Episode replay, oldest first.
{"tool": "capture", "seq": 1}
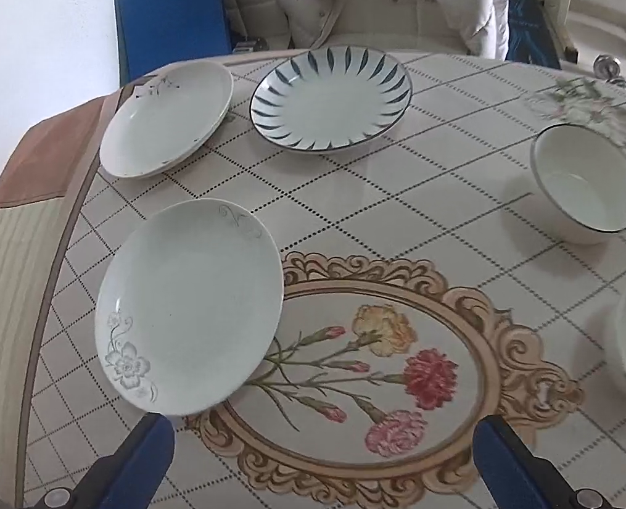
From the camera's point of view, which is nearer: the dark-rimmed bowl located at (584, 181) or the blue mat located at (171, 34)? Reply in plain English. I'd say the dark-rimmed bowl.
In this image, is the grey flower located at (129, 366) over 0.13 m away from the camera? Yes.
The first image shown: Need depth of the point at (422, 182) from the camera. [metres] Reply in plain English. That's 0.346 m.
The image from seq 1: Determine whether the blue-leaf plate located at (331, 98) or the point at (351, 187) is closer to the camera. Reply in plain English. The point at (351, 187) is nearer.
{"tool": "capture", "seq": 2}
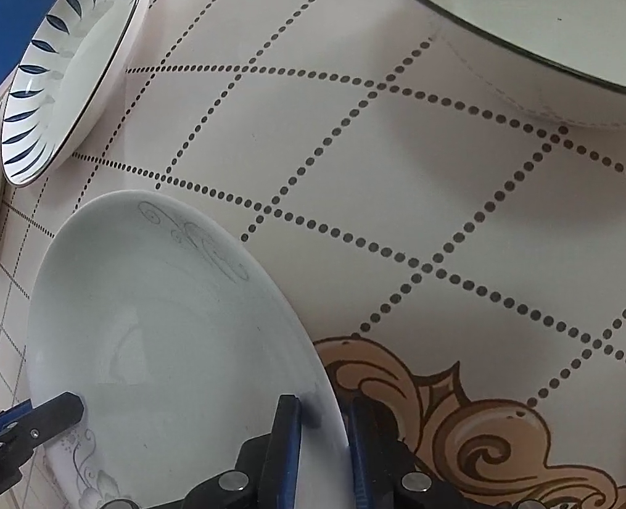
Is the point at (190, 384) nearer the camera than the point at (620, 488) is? No.
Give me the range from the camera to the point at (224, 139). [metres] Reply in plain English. 0.151 m.
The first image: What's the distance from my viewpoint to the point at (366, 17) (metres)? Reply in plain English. I'd estimate 0.863 m.
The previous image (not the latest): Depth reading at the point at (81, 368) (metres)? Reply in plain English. The point at (81, 368) sits about 0.356 m away.
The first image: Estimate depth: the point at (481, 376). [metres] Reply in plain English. Depth: 0.265 m.
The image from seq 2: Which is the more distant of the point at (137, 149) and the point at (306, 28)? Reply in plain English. Looks like the point at (137, 149).
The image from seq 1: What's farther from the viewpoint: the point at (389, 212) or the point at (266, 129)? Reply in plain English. The point at (266, 129), it's more distant.
